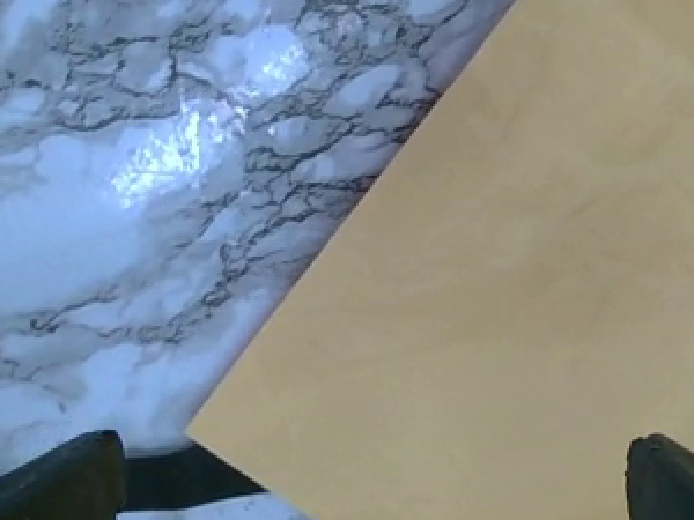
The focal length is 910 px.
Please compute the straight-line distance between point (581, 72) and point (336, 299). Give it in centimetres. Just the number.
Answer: 10.9
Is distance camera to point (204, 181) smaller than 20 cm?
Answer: no
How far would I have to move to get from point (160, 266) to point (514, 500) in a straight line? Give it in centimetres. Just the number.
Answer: 15.0
